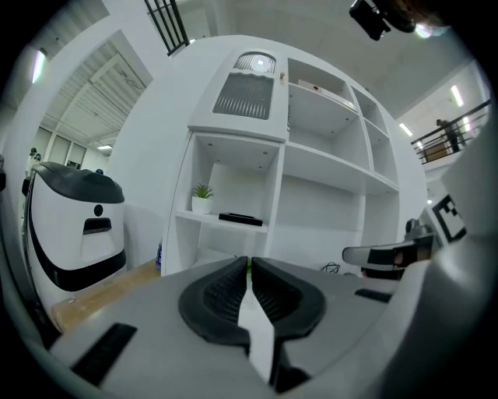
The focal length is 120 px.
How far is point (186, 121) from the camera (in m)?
0.659
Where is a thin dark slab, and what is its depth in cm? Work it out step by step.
Position in the image: (240, 220)
Endpoints: (218, 215), (262, 222)
Apparent size = sqrt((262 - 218)^2 + (222 - 215)^2) = 45 px
Actual size ≈ 11.3 cm
Distance = focal length * actual size / apparent size = 120 * 11.3 / 45 = 30.1 cm
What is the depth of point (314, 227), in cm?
58.9
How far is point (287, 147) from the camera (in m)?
0.336
